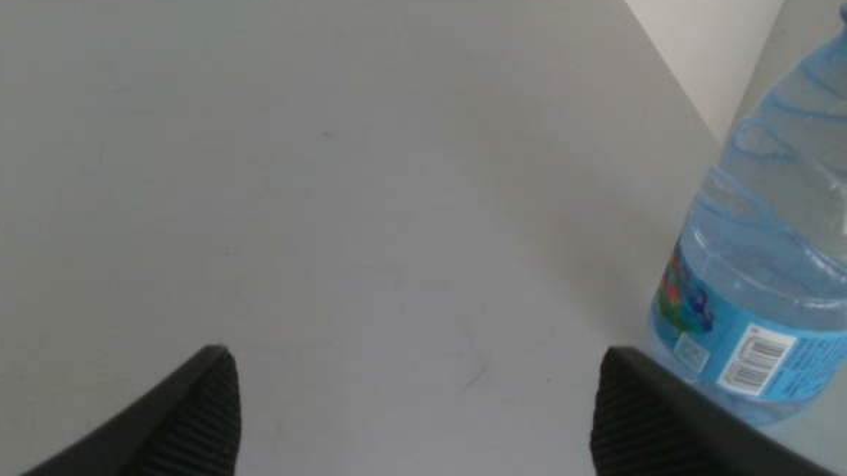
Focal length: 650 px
The axial distance from the jaws to the bottle at (769, 245) is 8.0cm.
To reach the bottle at (769, 245), the hand has to go right.
